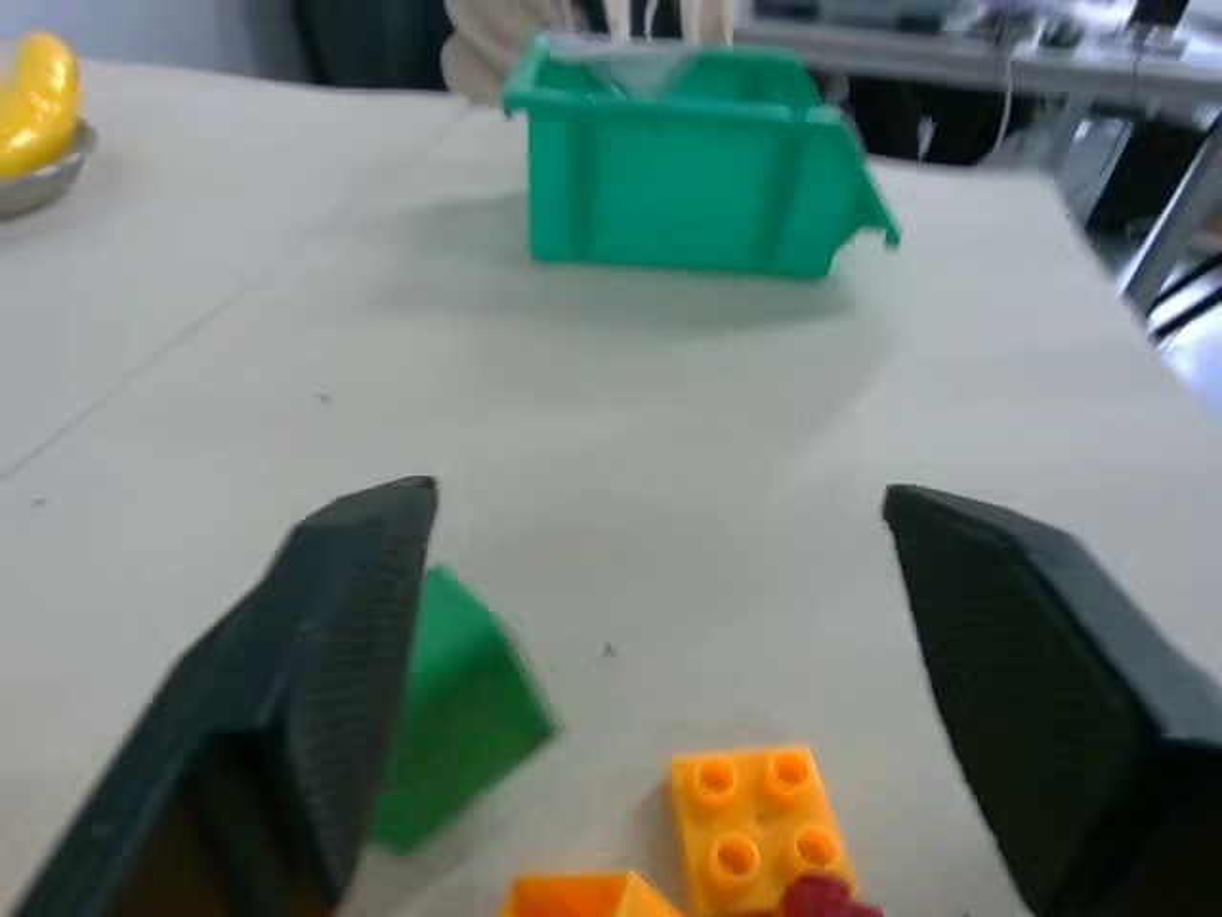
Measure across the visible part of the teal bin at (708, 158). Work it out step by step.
True size ≈ 14.7 cm
Opposite edges: (530, 147), (867, 169)
Size in pixels = √((867 − 530)² + (169 − 147)²) = 338 px
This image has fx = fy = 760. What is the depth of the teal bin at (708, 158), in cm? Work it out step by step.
Distance = focal length × true size ÷ size in pixels = 760 × 14.7 ÷ 338 = 33.1 cm
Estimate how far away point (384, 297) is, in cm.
32.9
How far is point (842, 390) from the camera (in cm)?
29.5
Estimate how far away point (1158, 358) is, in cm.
33.7
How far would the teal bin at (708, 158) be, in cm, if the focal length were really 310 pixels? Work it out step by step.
Distance = focal length × true size ÷ size in pixels = 310 × 14.7 ÷ 338 = 13.5 cm
